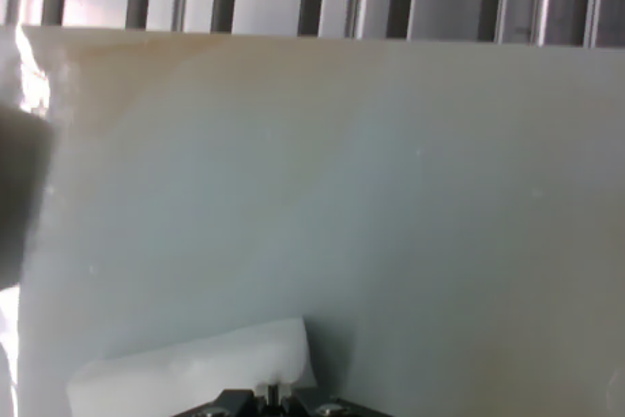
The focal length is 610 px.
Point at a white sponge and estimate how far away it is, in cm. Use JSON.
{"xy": [132, 390], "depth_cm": 26.2}
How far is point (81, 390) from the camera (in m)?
0.27
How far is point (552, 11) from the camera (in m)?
0.27
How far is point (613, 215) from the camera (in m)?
0.27
